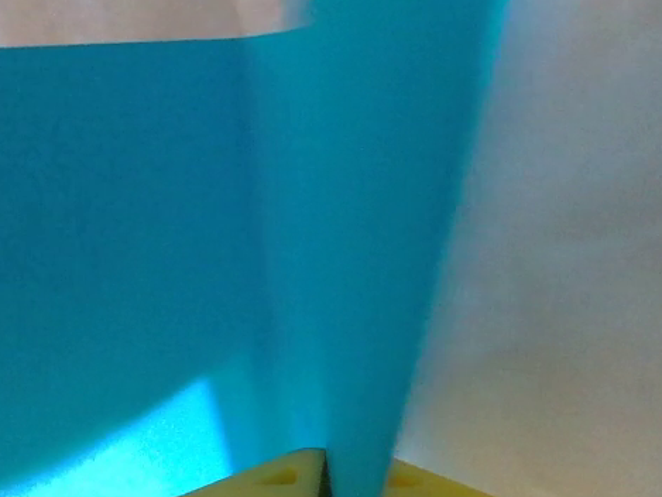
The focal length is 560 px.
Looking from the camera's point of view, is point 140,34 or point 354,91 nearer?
point 354,91

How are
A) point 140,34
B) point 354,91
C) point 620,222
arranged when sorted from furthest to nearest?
point 140,34
point 354,91
point 620,222

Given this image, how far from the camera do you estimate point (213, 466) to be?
123mm

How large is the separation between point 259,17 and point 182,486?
10.0cm

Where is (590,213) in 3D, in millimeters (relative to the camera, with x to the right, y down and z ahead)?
(29, -4, 63)

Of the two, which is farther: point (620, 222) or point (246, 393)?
point (246, 393)

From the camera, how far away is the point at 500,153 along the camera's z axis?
0.068 m

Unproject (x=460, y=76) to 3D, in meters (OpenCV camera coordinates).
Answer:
(0.016, -0.021, 0.069)

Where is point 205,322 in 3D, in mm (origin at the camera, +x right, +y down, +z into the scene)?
(-26, 15, 115)

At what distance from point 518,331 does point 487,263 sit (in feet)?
0.033

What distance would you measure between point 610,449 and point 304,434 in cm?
6.3

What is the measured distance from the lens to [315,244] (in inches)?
3.86

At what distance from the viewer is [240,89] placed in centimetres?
10.0

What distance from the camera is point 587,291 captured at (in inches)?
2.58

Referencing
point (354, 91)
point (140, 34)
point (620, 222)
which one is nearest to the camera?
point (620, 222)

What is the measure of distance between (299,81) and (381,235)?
0.090 feet

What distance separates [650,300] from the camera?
0.199ft

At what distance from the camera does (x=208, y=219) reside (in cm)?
10.9

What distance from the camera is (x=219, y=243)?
0.110m

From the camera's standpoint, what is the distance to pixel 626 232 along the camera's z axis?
0.060 metres

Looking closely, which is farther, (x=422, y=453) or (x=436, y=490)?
(x=422, y=453)
